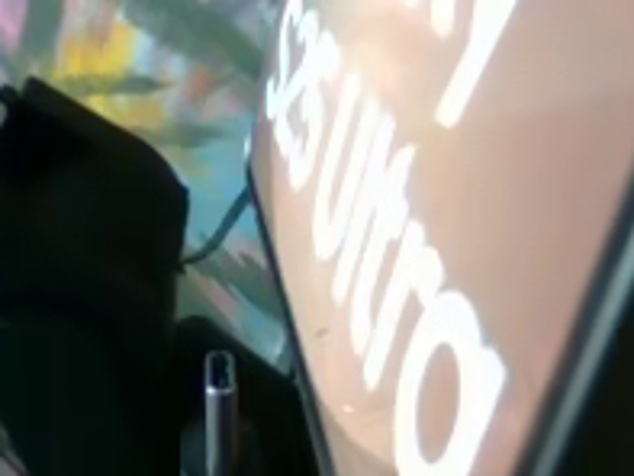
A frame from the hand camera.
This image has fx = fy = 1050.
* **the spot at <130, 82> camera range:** 1120 millimetres.
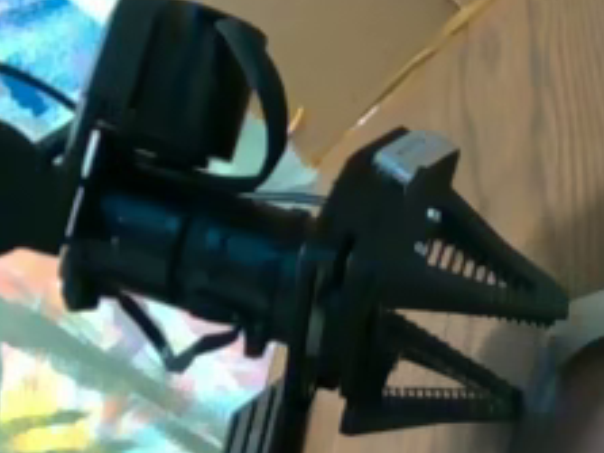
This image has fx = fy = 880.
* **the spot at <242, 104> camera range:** 378 millimetres.
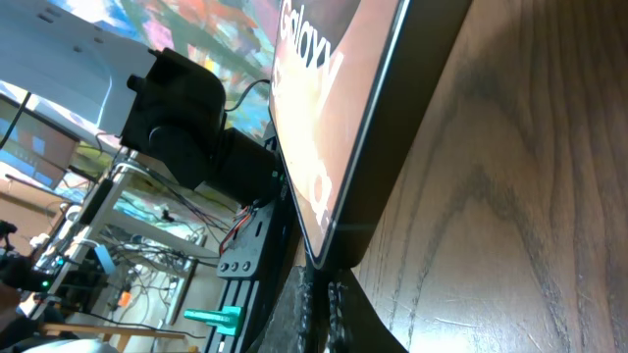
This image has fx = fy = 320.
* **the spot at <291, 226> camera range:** 304 millimetres.
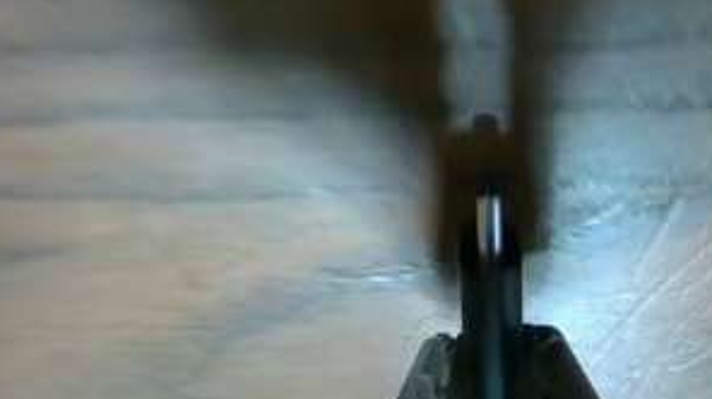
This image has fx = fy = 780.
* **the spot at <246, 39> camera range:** 71 millimetres.
